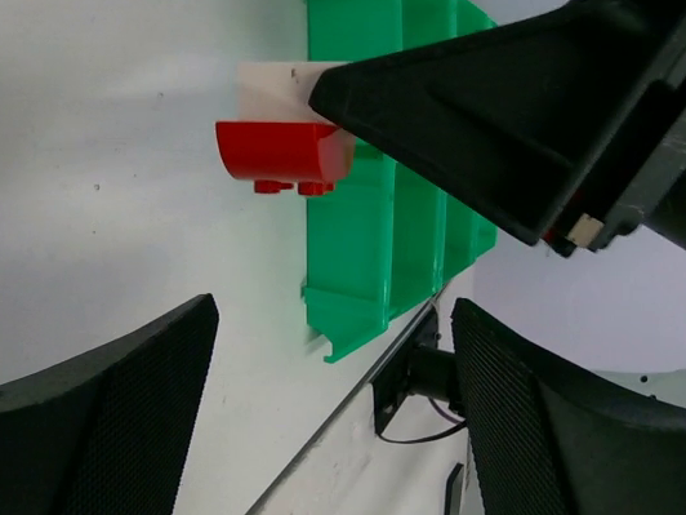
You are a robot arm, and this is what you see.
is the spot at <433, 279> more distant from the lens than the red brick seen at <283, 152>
Yes
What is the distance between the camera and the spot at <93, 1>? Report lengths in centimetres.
23.6 cm
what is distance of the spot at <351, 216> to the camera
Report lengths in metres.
0.392 m
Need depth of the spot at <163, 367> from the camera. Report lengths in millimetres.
112 mm
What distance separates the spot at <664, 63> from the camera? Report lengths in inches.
4.7 in
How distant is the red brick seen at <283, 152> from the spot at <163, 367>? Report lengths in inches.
2.9 in
